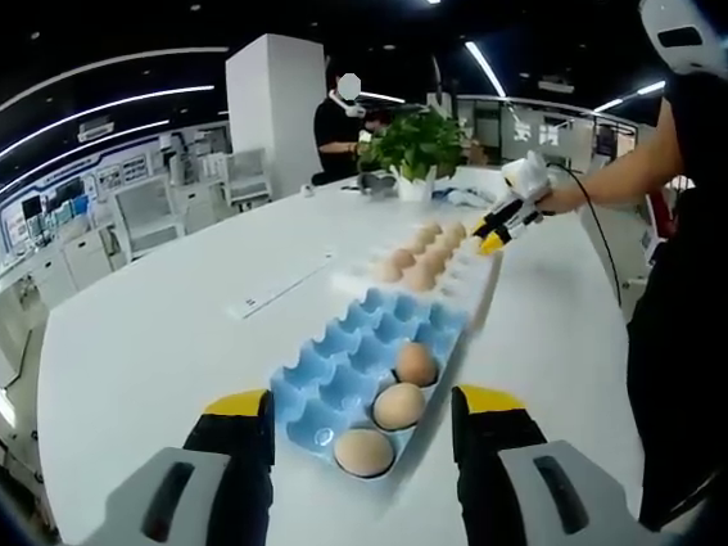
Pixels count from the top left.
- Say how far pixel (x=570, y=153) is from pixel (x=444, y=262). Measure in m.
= 6.482
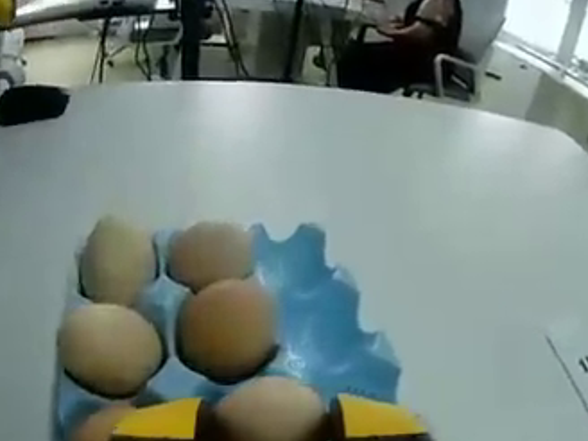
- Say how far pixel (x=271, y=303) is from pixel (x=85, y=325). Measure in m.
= 0.076
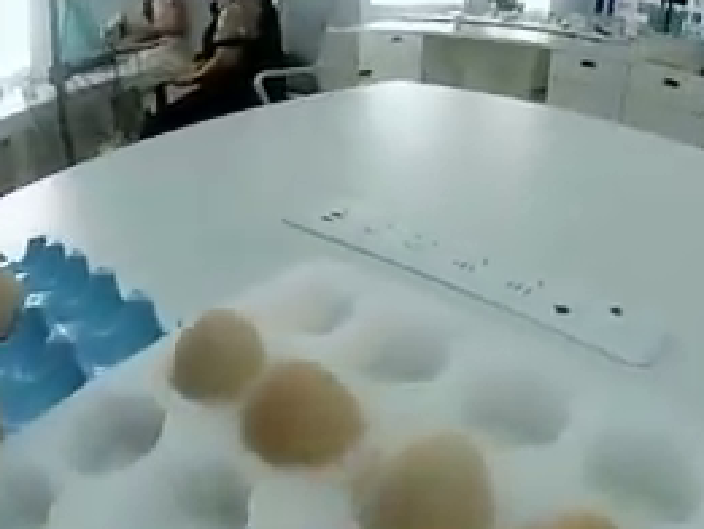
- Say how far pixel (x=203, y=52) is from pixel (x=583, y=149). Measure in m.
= 1.925
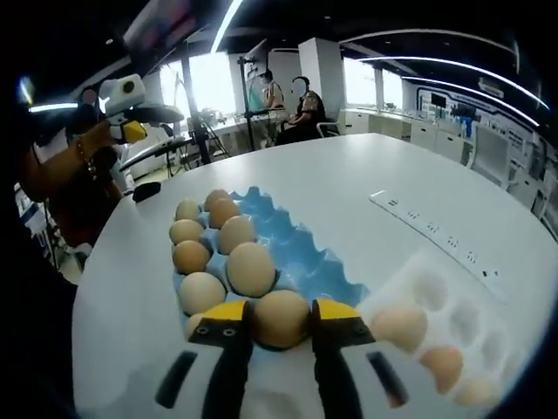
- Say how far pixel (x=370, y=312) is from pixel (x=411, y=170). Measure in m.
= 0.435
